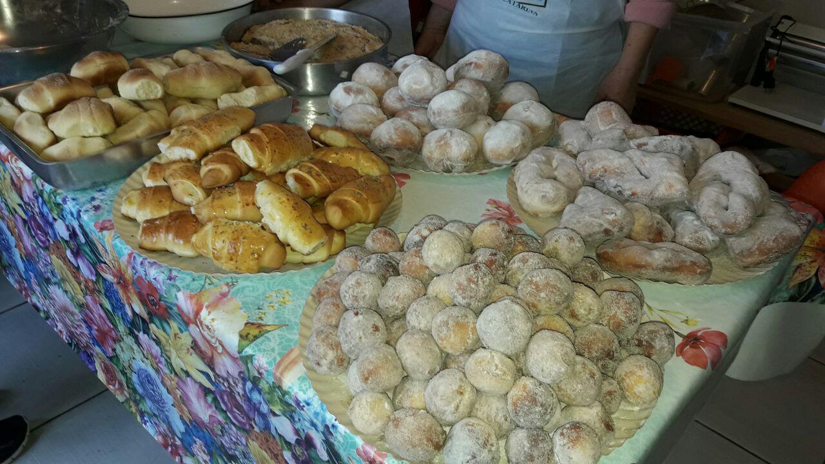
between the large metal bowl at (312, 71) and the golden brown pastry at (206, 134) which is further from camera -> the large metal bowl
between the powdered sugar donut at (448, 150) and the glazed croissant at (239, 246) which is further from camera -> the powdered sugar donut
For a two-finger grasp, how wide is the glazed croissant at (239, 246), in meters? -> 0.057 meters
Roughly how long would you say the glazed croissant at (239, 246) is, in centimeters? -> 10.7 centimeters
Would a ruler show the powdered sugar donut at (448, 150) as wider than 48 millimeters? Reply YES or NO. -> YES
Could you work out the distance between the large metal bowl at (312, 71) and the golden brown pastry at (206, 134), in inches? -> 12.8 inches
